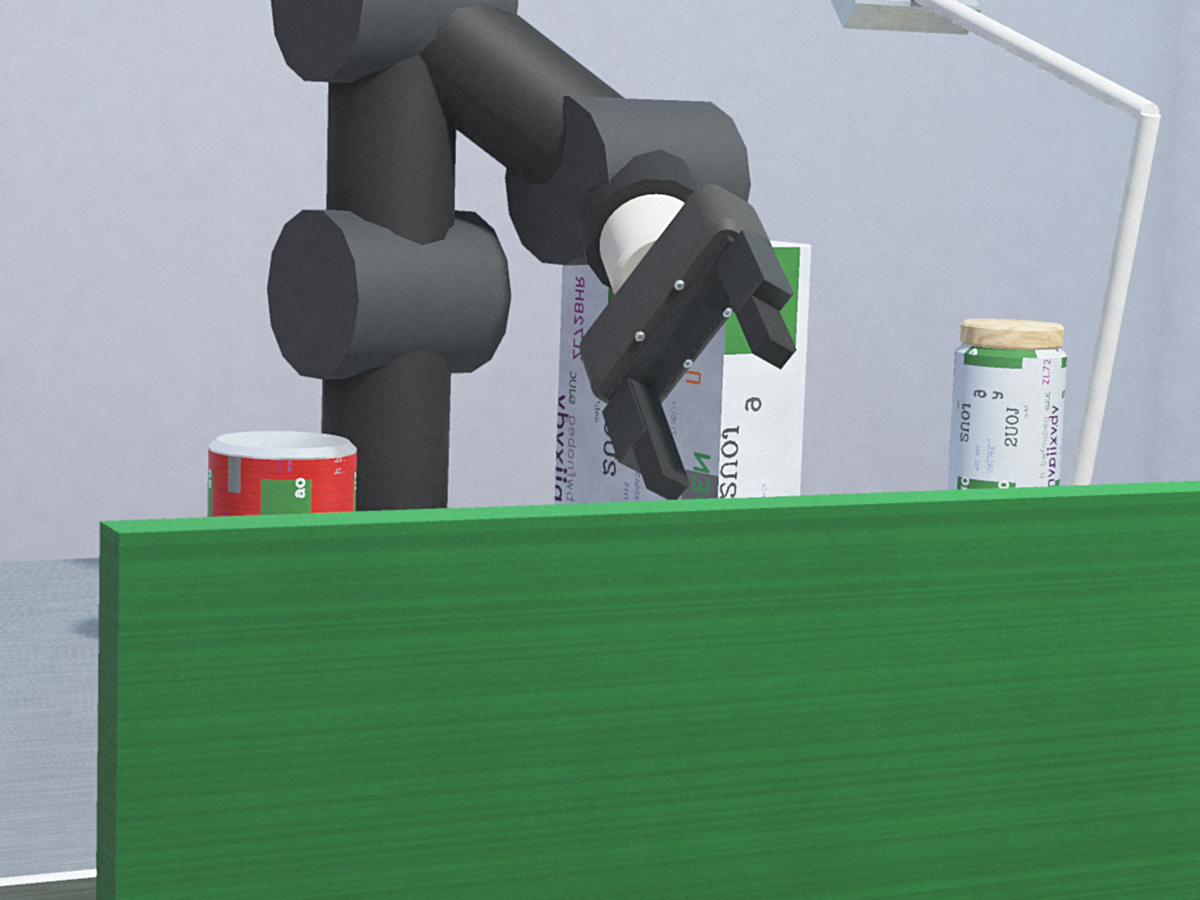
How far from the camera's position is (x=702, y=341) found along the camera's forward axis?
52.28 inches

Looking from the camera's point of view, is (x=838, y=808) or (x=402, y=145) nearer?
(x=838, y=808)

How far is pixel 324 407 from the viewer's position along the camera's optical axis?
1451 mm

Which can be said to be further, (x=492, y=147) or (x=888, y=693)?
(x=492, y=147)

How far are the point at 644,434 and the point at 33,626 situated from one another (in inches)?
13.71

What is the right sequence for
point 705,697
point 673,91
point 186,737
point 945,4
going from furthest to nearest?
point 673,91 > point 945,4 > point 705,697 > point 186,737

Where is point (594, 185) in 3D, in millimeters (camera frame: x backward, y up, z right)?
(-1399, 141, -3)

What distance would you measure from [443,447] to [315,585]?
2.466ft

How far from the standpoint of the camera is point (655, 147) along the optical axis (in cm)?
141.2

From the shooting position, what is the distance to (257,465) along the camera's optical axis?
128.0cm

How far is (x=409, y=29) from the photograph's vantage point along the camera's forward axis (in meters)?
1.39

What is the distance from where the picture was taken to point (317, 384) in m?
4.13

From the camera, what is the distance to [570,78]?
1422mm

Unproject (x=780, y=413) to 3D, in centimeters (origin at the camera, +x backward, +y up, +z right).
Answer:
(-154.2, 2.2, 10.6)

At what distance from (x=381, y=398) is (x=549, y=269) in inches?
114.22

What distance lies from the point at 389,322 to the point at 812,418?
10.705 ft

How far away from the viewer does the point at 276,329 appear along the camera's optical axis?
145.5cm
